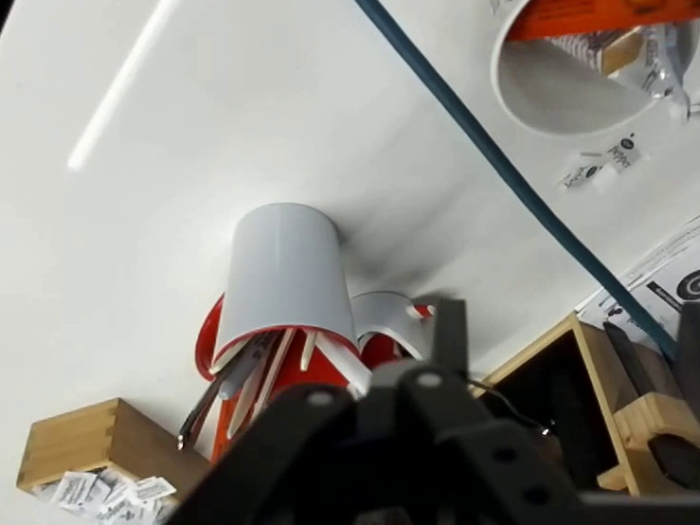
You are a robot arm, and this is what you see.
> Next: pixel [366, 184] or pixel [404, 522], which is closer to the camera?
Pixel [366, 184]
> Pixel [583, 515] — depth?
8.0cm
> the depth at pixel [81, 389]?
64.8cm
> What's the distance to pixel [375, 270] from the camera position?
55.2cm
